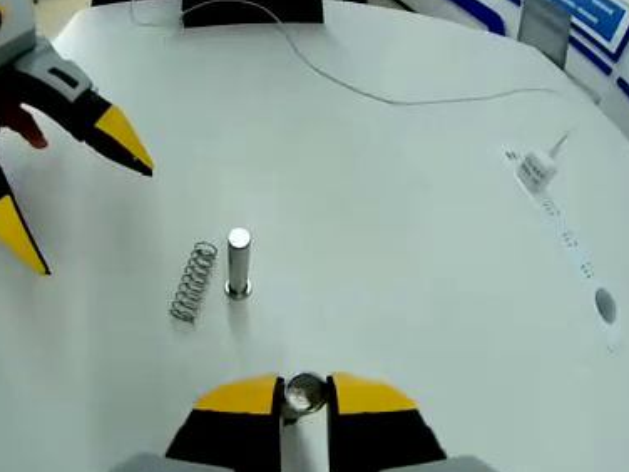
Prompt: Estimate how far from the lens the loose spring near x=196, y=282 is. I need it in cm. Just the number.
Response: 21.4

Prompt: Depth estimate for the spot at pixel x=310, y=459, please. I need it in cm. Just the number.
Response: 16.7

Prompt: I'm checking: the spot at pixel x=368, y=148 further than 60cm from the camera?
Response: No.

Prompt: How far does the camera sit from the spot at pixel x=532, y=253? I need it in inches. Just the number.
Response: 11.4

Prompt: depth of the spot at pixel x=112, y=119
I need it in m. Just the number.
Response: 0.176

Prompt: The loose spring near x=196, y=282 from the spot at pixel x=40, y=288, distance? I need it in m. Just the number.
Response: 0.113

